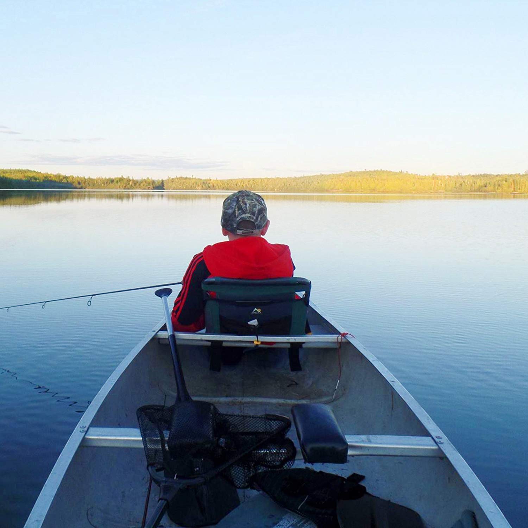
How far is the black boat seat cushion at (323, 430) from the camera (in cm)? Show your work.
Opposite edges: (319, 403), (319, 463)
Physical size ≈ 24.9 cm
Size in pixels = 463 - 403 = 60 px
Focal length ≈ 520 px
Distance from the camera = focal length · physical size / size in pixels = 520 · 24.9 / 60 = 215.8 cm
